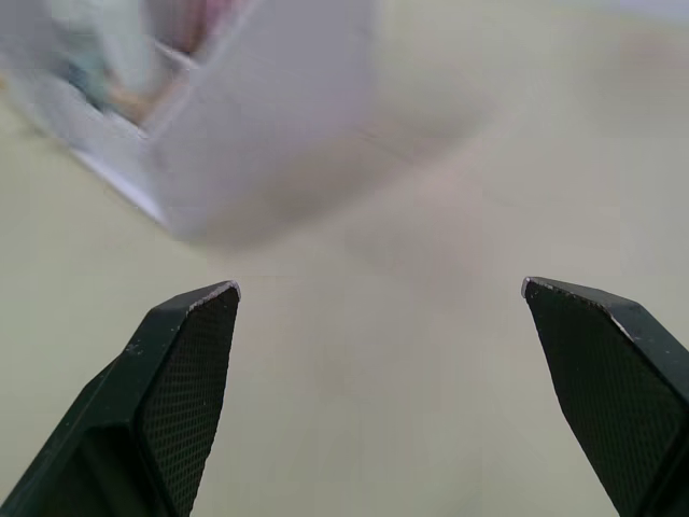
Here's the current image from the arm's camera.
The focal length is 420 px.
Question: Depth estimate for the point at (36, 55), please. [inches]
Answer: 9.6

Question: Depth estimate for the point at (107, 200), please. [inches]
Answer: 11.0

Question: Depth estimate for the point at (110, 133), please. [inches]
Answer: 9.4

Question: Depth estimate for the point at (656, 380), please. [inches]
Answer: 2.4

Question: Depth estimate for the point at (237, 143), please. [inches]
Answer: 9.7

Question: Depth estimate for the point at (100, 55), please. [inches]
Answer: 9.0

